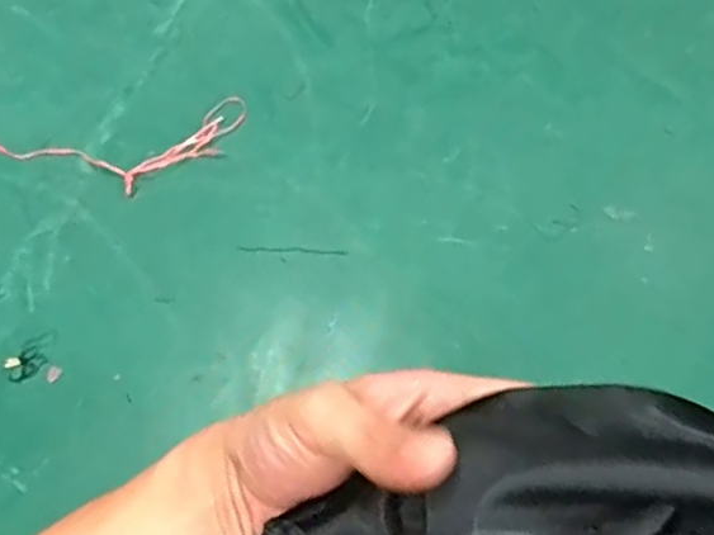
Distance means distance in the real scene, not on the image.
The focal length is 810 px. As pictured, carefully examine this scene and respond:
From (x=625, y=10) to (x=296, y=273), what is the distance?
0.65 meters

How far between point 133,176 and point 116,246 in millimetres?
109

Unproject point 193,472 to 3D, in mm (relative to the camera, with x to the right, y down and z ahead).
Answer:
(-69, 86, 342)

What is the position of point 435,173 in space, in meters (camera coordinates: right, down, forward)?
(0.109, -0.130, 1.114)

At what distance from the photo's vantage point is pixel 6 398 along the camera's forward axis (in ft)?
3.23

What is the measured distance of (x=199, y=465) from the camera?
1.124 ft

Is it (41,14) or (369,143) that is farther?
(41,14)

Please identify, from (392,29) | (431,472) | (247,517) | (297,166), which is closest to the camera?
(431,472)

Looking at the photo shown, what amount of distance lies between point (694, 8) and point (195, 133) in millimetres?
780

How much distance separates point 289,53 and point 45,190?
0.41m

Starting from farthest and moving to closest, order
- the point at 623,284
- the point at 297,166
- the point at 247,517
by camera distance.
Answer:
the point at 297,166
the point at 623,284
the point at 247,517

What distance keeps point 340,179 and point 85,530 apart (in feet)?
2.73

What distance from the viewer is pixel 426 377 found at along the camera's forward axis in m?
0.34

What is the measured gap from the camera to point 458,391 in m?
0.33

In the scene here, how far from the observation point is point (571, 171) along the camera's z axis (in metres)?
1.10

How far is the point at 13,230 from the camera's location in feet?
3.60

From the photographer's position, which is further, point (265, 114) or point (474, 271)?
point (265, 114)

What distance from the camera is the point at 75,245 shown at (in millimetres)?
1095

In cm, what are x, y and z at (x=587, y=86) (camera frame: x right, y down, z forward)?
(33.3, -26.1, 116.1)

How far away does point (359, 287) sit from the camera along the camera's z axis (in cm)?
104.7

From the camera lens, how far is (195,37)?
1.27 metres

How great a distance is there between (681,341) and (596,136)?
12.49 inches

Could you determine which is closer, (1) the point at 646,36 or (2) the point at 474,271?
(2) the point at 474,271
